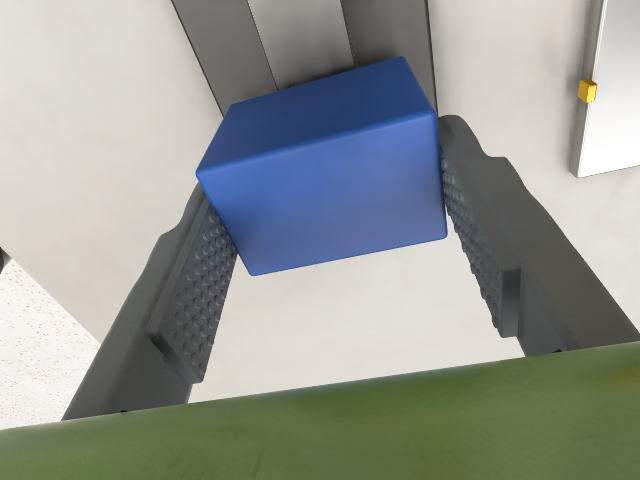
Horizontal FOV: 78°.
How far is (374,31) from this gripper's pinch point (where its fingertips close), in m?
0.07

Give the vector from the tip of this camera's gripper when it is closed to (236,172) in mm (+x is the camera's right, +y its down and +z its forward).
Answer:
(-27, 8, -31)

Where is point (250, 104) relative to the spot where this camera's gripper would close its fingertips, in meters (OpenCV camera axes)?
(-0.029, -0.024, 0.004)

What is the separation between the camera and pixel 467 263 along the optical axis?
10.04 inches

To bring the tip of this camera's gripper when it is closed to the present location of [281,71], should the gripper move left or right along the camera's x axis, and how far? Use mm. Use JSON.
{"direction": "left", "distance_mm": 19}

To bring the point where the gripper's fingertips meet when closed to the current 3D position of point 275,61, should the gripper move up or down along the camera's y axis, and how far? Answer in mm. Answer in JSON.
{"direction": "up", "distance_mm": 44}

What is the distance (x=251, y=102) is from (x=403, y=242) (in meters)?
0.08

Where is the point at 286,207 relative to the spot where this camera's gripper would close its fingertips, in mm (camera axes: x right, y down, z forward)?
(-14, 17, -23)

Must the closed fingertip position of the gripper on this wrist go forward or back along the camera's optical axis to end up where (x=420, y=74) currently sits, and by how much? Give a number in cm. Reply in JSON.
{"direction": "forward", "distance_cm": 3.0}

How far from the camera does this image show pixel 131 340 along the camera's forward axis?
0.272 feet

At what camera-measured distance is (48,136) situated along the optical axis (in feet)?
0.67

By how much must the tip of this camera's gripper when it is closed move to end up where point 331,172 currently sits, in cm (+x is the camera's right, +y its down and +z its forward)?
(0.0, 0.8, -3.1)

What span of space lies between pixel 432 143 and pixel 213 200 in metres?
0.07

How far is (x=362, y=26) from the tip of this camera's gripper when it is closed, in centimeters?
6.6

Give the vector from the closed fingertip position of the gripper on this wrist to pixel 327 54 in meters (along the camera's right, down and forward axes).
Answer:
(0.000, -0.046, 0.010)

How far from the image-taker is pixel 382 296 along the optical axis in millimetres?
276

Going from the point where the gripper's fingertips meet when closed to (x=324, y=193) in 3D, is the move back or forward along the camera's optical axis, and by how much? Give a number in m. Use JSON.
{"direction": "back", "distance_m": 0.027}

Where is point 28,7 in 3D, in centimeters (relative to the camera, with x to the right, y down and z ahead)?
(-12.4, -9.9, 16.6)

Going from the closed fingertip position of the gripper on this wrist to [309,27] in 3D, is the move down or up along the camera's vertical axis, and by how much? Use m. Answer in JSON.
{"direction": "up", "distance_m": 0.053}

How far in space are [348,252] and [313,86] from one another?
0.06 metres
